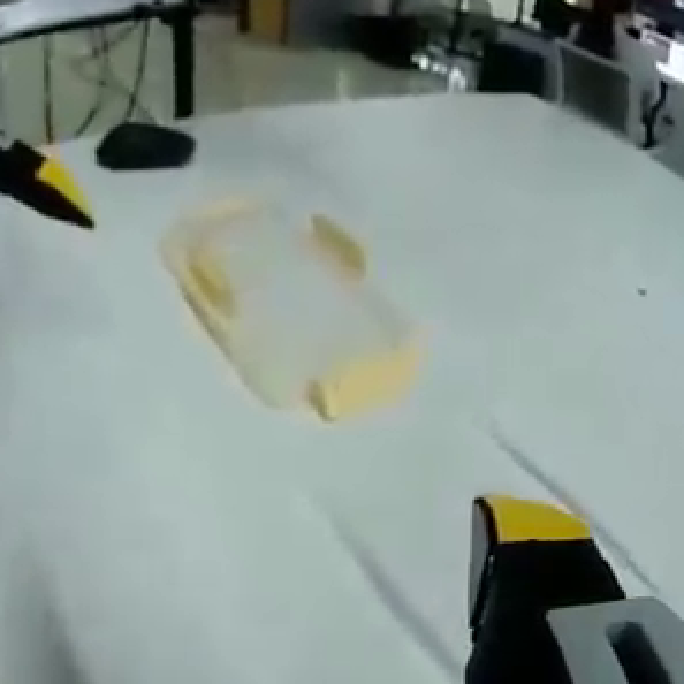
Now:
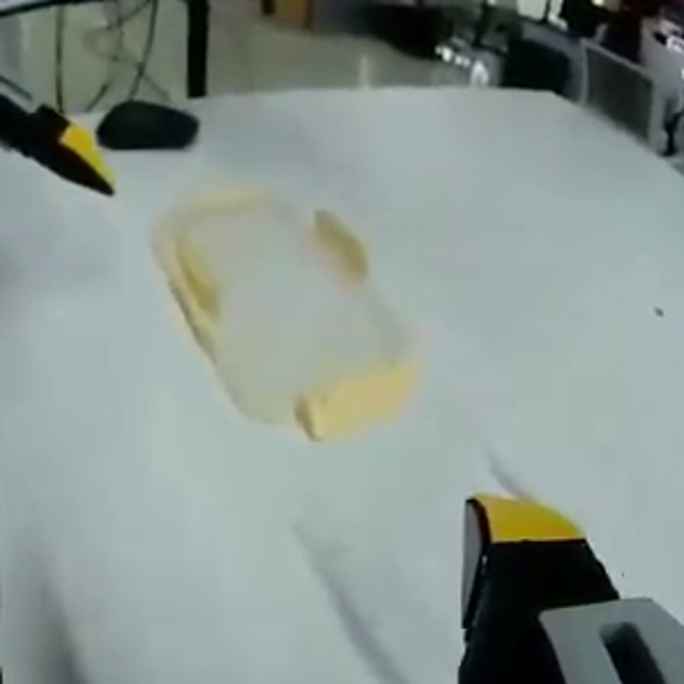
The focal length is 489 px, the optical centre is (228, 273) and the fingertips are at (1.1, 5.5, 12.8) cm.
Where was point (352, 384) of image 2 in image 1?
[359, 368]
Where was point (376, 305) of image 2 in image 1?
[376, 298]
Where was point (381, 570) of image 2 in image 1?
[400, 545]
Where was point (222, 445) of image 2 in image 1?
[242, 431]
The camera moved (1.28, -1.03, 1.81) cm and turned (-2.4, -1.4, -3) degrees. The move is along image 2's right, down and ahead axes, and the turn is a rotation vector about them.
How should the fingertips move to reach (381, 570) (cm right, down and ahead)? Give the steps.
Match in image 1: (400, 545)
Lens distortion: too large to triangulate
Depth ≈ 16.8 cm
Right of the camera ≈ 6.3 cm
Down from the camera ≈ 12.3 cm
From the fingertips = (right, down, depth) - fingertips = (6.3, 12.3, 16.8) - (1.1, 5.5, 12.8) = (5.2, 6.8, 4.0) cm
Is that point where the fingertips would close? no
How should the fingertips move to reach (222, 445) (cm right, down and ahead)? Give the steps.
Match in image 1: (242, 431)
Lens distortion: small
Corrected for the turn = (242, 431) rotated by (2.4, 1.4, 3) degrees = (246, 410)
Disparity in y = 410 - 445 = -35 px
Pixels from centre = 410 - 273 = 137 px
Depth = (focal length × move down - pixels from centre × move ahead) / disparity = (489 × (-1.03) - 137 × 1.81) / (-35) = (-503.67 - 247.97) / (-35) = -751.64 / (-35) = 21.5 cm
Right of the camera ≈ -0.3 cm
Down from the camera ≈ 7.9 cm
From the fingertips = (right, down, depth) - fingertips = (-0.3, 7.9, 21.5) - (1.1, 5.5, 12.8) = (-1.4, 2.4, 8.7) cm
Is that point where the fingertips would close? no
